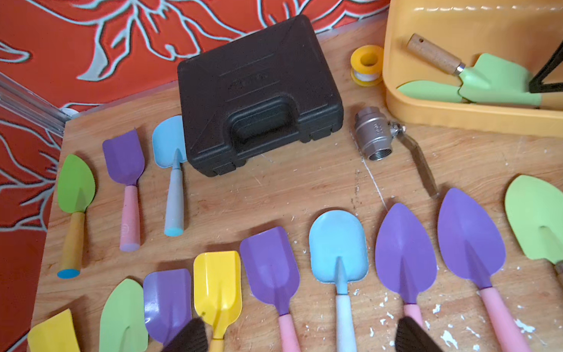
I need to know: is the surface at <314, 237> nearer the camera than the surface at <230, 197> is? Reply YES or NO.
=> YES
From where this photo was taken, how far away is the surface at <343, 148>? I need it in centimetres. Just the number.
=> 38.7
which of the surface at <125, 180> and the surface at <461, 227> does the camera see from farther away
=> surface at <125, 180>
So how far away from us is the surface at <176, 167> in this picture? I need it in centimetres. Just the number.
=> 43.4
